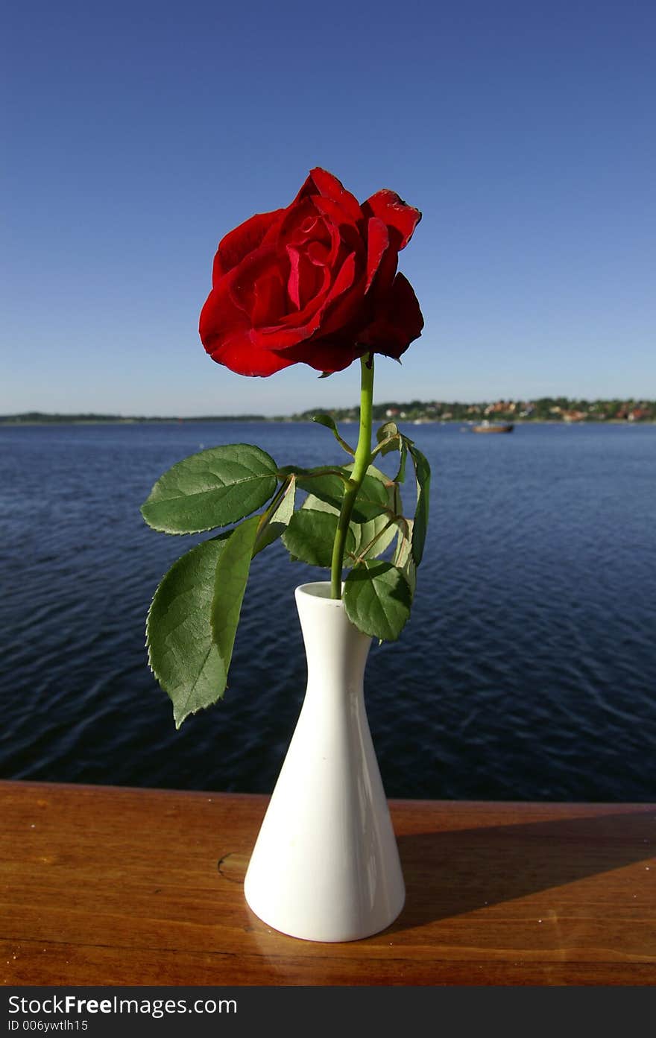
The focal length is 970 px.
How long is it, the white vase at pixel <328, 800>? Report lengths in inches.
About 6.9 inches
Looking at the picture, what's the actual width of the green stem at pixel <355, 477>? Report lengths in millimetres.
About 6 millimetres
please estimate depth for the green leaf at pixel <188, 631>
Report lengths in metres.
About 0.427 metres
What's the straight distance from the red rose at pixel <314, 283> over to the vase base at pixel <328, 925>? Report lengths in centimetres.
About 30.9 centimetres
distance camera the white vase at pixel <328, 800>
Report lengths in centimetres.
About 48.0 centimetres
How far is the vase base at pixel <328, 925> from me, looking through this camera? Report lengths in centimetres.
About 48.0 centimetres
